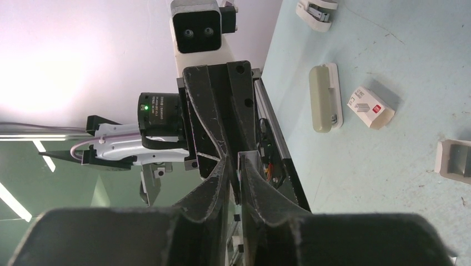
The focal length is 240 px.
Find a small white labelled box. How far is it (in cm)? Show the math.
Location: (368, 106)
Endpoints: (352, 94), (386, 123)
Span in the image = √((386 − 352)² + (123 − 94)²) = 45 px
Actual span ≈ 5.5 cm
Depth = focal length × actual span / span in the image = 240 × 5.5 / 45 = 29.3 cm
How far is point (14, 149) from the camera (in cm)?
113.8
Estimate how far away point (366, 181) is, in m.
0.313
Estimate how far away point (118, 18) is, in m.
0.628
